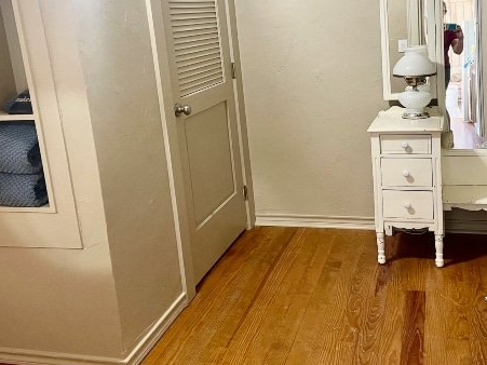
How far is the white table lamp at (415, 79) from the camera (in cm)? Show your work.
Edges: (414, 45), (414, 119)
True span ≈ 36.9 cm
Span in pixels = 119 − 45 = 74 px
Focal length ≈ 570 px
Distance from the camera = focal length × true span ÷ span in pixels = 570 × 36.9 ÷ 74 = 284.2 cm
